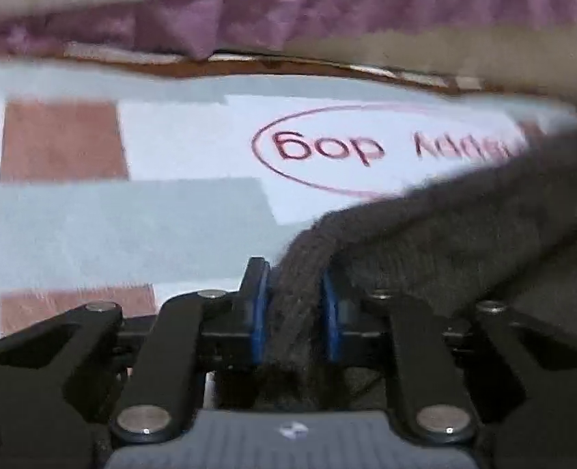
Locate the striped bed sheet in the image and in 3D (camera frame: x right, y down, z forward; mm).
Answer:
(11, 223), at (-138, -1, 231)

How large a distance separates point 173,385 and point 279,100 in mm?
311

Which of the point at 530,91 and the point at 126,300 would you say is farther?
the point at 530,91

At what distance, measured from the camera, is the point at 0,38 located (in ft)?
0.925

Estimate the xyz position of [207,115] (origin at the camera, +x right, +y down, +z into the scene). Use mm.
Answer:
(-53, -77, 327)

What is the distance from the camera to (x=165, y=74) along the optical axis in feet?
1.110

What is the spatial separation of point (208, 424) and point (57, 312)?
17.3cm

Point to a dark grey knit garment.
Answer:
(523, 223)

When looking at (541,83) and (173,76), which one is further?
(541,83)

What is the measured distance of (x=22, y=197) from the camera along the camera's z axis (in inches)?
9.52

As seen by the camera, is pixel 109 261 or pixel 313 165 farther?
pixel 313 165

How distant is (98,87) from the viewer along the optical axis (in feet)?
1.021

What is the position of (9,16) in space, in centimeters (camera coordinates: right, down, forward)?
(-17.9, -13.2, 27.1)

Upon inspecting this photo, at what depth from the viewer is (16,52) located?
0.961 feet

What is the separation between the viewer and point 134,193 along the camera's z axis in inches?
10.61

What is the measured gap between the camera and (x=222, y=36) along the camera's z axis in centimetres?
34.4

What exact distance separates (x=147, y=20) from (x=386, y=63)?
212 millimetres

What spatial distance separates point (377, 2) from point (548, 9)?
198mm

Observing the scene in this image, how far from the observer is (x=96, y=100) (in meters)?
0.304
